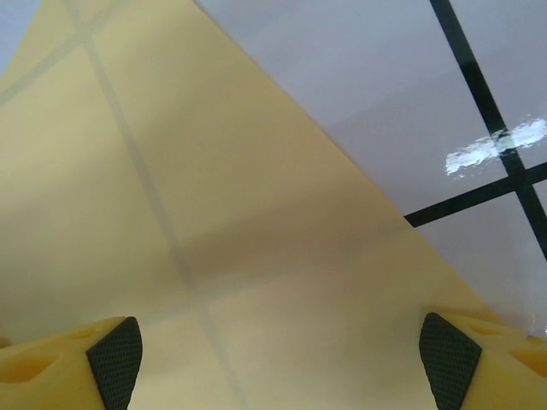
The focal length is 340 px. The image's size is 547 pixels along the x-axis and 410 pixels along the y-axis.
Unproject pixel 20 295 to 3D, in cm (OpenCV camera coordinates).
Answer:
(-10.6, 3.7, 14.1)

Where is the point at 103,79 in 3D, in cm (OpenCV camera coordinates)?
(-5.8, -4.5, 11.5)

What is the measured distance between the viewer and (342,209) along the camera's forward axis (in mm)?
97

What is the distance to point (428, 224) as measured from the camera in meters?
0.09

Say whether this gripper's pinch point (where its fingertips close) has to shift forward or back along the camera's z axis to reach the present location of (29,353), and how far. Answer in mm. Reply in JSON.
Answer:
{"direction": "back", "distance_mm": 23}

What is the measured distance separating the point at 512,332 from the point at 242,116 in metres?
0.09

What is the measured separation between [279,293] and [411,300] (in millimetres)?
38

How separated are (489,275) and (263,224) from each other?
63mm

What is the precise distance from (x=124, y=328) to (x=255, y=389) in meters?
0.05

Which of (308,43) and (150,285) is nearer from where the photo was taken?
(308,43)

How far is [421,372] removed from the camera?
0.312 ft

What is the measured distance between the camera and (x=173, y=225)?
114 mm

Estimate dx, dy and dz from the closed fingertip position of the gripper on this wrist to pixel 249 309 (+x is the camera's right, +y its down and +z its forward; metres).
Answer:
(-0.010, -0.002, 0.016)

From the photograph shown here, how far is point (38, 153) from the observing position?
0.421 feet

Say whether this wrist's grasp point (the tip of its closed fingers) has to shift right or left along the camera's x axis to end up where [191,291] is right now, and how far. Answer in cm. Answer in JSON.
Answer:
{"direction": "left", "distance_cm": 3.0}

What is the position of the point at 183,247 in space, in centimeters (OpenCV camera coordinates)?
(-3.0, 1.3, 11.4)

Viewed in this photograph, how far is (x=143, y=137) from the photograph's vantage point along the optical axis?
114mm

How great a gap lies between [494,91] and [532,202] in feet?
0.09

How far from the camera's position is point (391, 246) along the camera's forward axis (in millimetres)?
94

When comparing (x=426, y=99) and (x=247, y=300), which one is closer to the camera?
(x=426, y=99)

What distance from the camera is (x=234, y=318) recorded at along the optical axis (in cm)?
11.1

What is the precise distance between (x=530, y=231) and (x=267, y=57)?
0.08 metres

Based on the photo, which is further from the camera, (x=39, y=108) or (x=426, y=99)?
(x=39, y=108)

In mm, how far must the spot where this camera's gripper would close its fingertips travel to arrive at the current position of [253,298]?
18

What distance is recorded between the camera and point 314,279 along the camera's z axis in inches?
4.00
